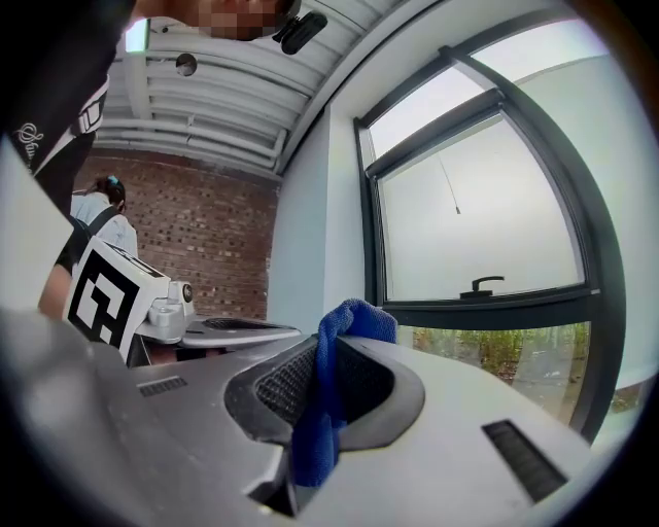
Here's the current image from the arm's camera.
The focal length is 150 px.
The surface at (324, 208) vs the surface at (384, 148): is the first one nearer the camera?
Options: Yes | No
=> Yes
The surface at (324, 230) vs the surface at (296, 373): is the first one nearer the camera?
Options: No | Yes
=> No
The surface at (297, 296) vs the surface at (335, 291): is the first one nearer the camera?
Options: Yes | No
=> No
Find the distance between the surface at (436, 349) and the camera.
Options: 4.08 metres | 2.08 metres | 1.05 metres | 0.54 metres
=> 0.54 metres
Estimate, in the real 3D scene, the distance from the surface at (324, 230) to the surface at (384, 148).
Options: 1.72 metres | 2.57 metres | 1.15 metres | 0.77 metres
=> 0.77 metres
